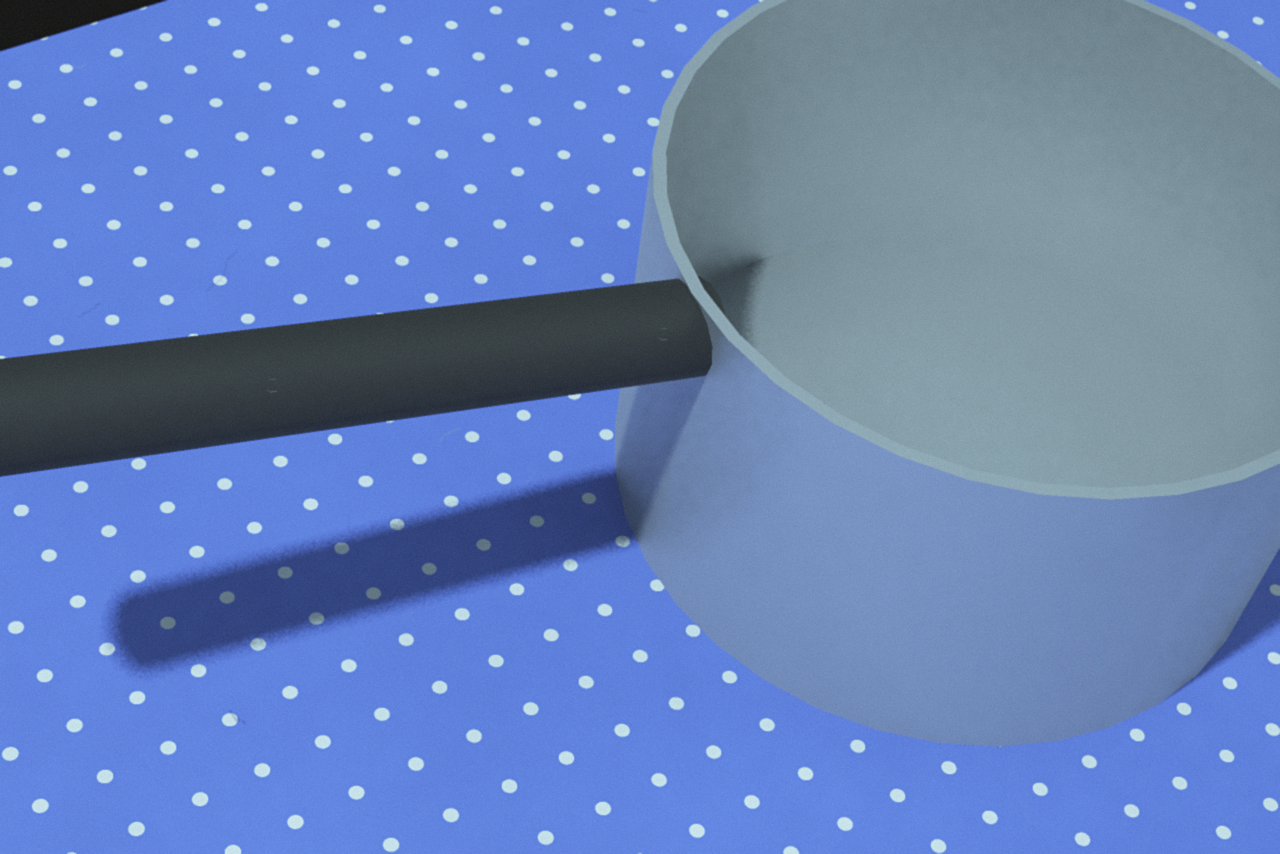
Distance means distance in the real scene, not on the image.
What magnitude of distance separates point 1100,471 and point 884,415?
0.185 feet

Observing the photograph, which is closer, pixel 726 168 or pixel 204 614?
pixel 204 614

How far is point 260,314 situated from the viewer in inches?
24.68

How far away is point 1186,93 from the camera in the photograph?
0.608m

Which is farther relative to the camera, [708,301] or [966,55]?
[966,55]

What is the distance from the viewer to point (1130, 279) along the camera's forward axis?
0.652 metres

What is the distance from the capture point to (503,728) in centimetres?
55.4

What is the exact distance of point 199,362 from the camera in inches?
18.17

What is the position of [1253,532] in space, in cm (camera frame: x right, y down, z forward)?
(13.3, 2.3, 52.9)

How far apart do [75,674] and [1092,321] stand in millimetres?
283

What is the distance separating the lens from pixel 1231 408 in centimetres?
63.3

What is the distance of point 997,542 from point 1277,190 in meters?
0.147

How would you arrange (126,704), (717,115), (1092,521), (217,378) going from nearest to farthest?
1. (217,378)
2. (1092,521)
3. (126,704)
4. (717,115)

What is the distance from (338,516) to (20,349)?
3.70 inches

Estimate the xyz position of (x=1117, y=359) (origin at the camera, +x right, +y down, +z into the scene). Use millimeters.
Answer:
(127, -18, 649)

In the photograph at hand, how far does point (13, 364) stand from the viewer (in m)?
0.448

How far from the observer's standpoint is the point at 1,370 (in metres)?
0.445

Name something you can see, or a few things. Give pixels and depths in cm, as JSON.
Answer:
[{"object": "pot", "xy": [915, 294], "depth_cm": 65.5}]
